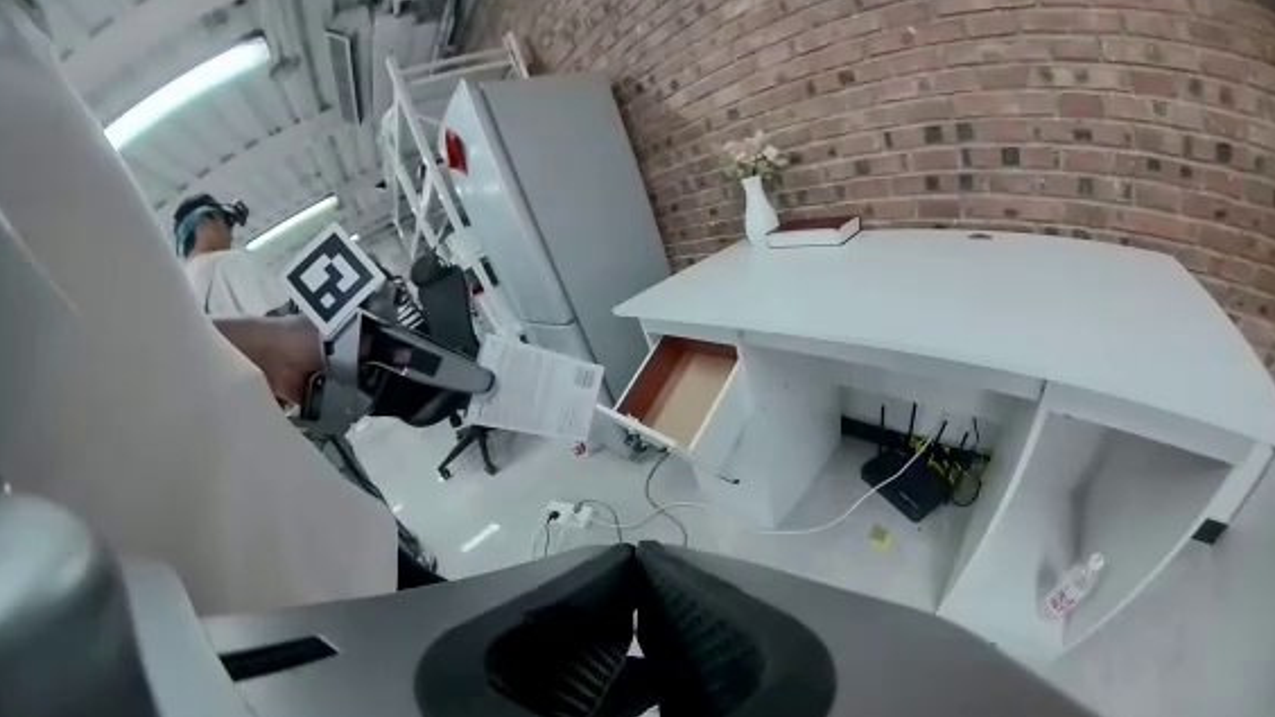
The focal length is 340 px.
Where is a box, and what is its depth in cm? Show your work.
Location: (534, 394)
Edges: (527, 435), (545, 348)
Size in pixels = √((545 - 527)² + (435 - 348)²) = 89 px
Real size ≈ 8.9 cm
Distance from the camera = focal length × real size / size in pixels = 340 × 8.9 / 89 = 34.0 cm
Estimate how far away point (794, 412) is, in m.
0.915
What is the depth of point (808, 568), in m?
0.886
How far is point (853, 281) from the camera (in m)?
0.600
